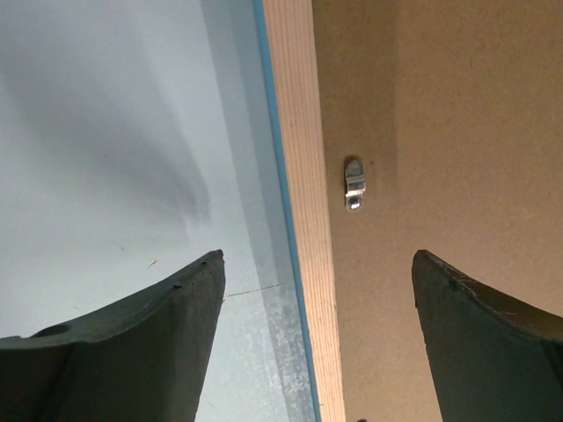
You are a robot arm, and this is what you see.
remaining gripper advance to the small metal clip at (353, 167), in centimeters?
About 3.5 centimeters.
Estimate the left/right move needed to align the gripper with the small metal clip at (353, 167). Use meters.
Roughly 0.015 meters to the right for the small metal clip at (353, 167).
